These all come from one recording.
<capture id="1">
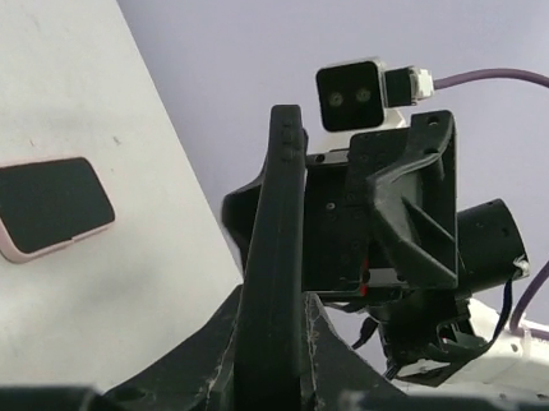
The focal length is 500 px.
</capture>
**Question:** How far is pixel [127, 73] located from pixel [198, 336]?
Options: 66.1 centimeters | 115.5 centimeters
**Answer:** 66.1 centimeters

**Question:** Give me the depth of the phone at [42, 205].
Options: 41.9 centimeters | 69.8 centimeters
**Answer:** 41.9 centimeters

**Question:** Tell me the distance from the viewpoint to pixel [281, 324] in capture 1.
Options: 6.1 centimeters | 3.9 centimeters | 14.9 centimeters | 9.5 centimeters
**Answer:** 9.5 centimeters

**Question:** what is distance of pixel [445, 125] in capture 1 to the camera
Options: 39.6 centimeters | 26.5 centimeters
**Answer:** 26.5 centimeters

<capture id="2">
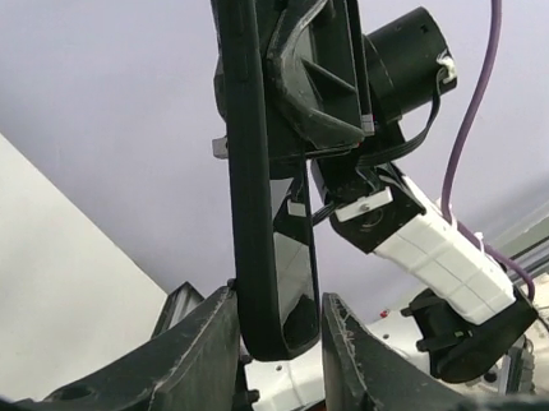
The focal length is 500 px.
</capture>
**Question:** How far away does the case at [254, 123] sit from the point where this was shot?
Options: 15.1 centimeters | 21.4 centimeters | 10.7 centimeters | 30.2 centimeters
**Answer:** 15.1 centimeters

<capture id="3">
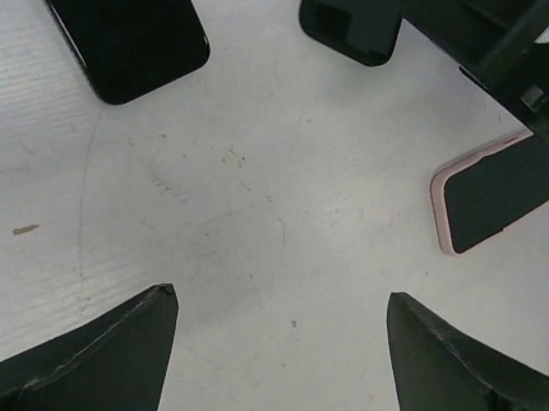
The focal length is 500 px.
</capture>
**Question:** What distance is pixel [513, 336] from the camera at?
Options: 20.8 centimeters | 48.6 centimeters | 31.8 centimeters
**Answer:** 48.6 centimeters

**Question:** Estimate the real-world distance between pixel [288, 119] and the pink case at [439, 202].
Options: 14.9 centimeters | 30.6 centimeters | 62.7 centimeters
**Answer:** 14.9 centimeters

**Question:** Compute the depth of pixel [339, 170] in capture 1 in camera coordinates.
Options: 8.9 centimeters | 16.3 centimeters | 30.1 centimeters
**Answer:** 30.1 centimeters

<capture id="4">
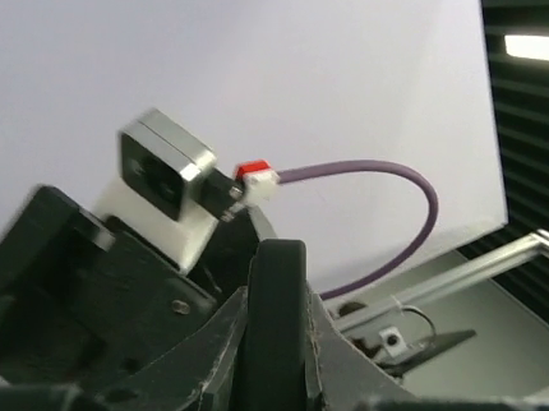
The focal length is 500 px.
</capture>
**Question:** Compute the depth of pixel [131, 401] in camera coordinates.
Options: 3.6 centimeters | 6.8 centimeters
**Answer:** 6.8 centimeters

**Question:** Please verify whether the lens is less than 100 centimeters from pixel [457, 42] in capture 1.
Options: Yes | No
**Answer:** Yes

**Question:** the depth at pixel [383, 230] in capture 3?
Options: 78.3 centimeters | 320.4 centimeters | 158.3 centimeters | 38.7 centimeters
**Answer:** 38.7 centimeters

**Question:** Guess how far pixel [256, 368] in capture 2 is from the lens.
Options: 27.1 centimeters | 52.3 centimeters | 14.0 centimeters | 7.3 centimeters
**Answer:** 52.3 centimeters

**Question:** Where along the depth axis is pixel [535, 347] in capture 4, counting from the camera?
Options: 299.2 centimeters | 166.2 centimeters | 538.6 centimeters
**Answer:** 299.2 centimeters

